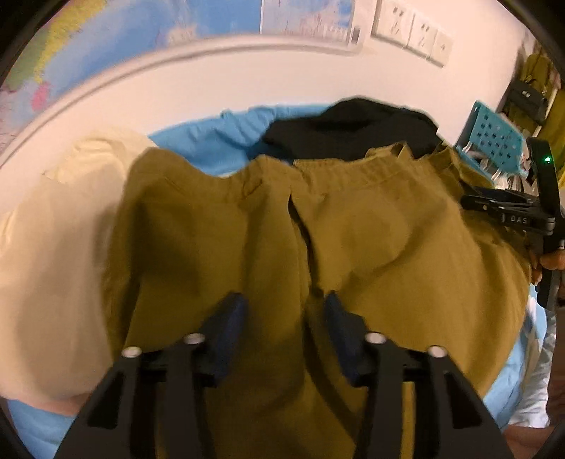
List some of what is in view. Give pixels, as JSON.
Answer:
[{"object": "cream garment", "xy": [53, 265]}]

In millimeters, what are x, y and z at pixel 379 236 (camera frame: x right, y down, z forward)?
(66, -3, 136)

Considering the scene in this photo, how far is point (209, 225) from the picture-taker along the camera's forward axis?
0.410 ft

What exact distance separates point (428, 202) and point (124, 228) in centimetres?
22.5

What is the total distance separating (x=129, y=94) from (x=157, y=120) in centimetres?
5.7

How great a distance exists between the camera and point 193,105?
22.3 cm

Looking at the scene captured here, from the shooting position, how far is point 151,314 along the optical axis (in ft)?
0.287

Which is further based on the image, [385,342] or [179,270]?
[179,270]

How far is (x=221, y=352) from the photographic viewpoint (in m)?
0.068

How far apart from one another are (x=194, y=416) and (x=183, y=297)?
0.231 ft

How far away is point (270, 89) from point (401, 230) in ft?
0.826

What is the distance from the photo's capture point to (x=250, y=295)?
109 millimetres

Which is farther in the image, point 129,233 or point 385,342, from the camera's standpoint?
point 129,233

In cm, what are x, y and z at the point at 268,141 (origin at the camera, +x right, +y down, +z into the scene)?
(-1.7, -12.8, 25.7)

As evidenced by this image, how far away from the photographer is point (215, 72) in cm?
19.7

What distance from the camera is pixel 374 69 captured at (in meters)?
0.257

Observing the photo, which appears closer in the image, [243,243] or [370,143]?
[243,243]

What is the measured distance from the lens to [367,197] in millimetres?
158
